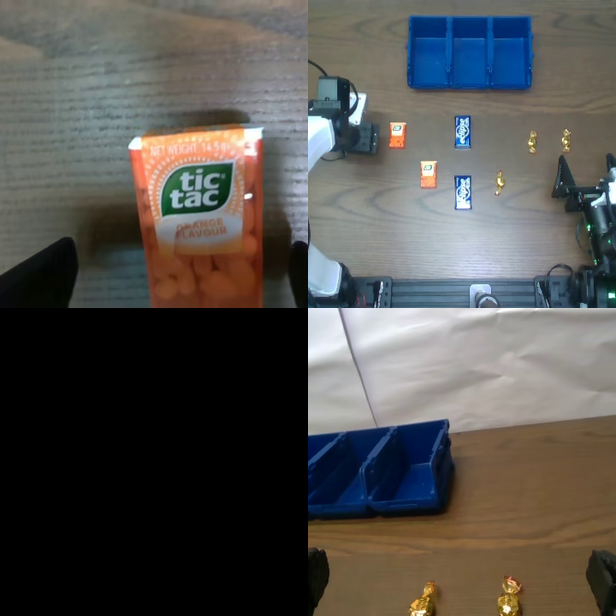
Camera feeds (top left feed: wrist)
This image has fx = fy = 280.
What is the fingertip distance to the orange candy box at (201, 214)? Something like 2.6 centimetres.
